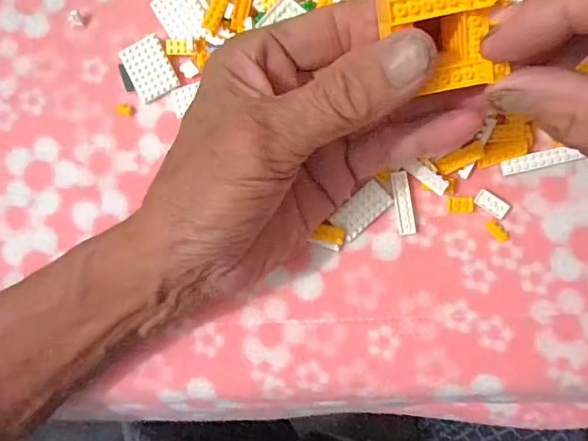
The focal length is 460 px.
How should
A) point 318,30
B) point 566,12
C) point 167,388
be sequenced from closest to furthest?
point 566,12 → point 318,30 → point 167,388

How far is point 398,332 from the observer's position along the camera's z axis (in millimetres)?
232

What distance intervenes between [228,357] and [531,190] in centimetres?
17.8

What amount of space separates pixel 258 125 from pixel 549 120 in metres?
0.091

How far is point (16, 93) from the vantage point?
0.270 m

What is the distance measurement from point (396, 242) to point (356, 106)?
0.104 m

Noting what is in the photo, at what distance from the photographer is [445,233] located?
23.3 centimetres

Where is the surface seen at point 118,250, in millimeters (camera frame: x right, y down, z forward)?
(-67, 12, 175)

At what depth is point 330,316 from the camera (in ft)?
0.778

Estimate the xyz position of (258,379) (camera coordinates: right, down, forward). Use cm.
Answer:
(-1.8, 8.2, 23.9)

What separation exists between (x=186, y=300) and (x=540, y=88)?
15.1 centimetres

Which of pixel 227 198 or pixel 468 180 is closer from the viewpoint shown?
pixel 227 198

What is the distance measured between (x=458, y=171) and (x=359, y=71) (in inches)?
4.16

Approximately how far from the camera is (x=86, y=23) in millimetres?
267

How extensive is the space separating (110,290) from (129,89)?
0.128 m

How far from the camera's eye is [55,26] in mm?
272

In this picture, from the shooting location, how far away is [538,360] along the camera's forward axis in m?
0.223

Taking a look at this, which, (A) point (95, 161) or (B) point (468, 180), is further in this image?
(A) point (95, 161)

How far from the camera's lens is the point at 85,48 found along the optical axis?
0.876 feet

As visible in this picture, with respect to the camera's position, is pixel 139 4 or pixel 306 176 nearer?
pixel 306 176

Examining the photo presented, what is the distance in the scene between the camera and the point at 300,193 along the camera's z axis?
0.657ft

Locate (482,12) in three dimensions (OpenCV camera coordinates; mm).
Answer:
(61, -68, 147)

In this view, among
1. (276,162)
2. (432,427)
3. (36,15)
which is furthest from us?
(432,427)
